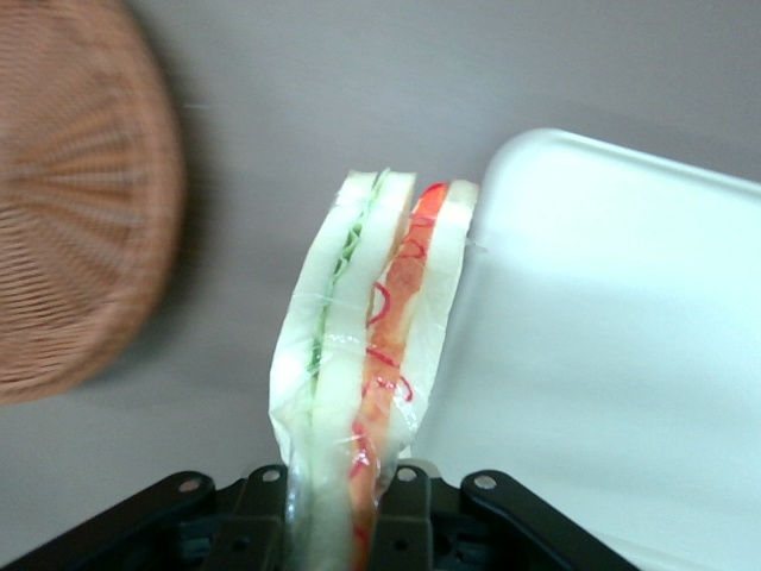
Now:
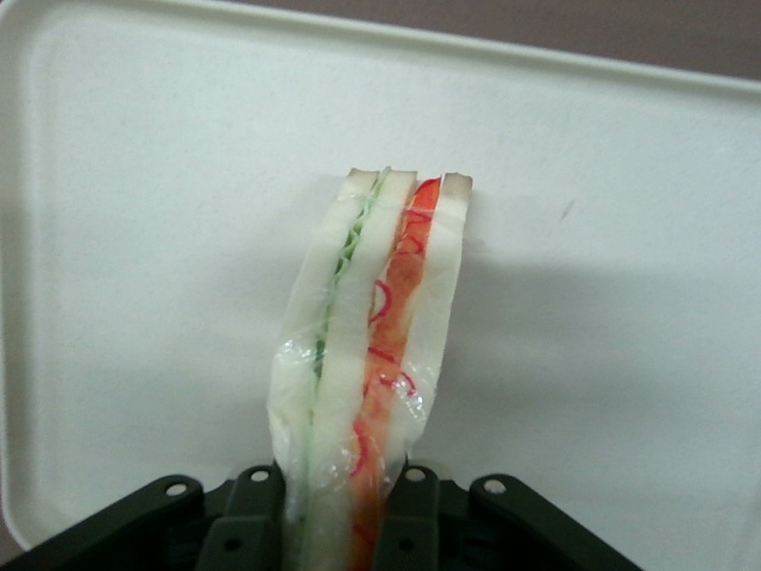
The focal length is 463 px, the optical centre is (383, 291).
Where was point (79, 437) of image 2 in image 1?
[455, 424]
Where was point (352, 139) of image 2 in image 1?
[720, 252]
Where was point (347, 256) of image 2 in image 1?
moved
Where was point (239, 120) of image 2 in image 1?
[642, 228]
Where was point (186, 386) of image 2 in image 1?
[545, 400]
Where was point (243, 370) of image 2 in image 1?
[591, 396]
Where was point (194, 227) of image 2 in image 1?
[586, 295]
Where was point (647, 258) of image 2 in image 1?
out of view
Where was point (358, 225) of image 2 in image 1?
moved
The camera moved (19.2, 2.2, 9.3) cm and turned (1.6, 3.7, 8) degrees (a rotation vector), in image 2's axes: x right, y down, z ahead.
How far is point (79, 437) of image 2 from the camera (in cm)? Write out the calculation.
Same point in image 1: (455, 424)
Lens distortion: small
Without the rotation = (455, 424) rotated by (-1.6, -3.7, -8) degrees = (444, 428)
Disparity in x = 444 − 79 = 365 px
Pixels from centre = 444 − 383 = 61 px
Depth = (focal length × move right − pixels from centre × move ahead) ÷ disparity = (463 × 19.2 − 61 × 9.3) ÷ 365 = (8889.6 − 567.3) ÷ 365 = 8322.3 ÷ 365 = 22.8 cm
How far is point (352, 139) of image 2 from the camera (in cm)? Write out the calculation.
Same point in image 1: (720, 252)
Lens distortion: small
Without the rotation = (720, 252) rotated by (-1.6, -3.7, -8) degrees = (668, 224)
Disparity in x = 668 − 352 = 316 px
Pixels from centre = 668 − 383 = 285 px
Depth = (focal length × move right − pixels from centre × move ahead) ÷ disparity = (463 × 19.2 − 285 × 9.3) ÷ 316 = (8889.6 − 2650.5) ÷ 316 = 6239.1 ÷ 316 = 19.7 cm
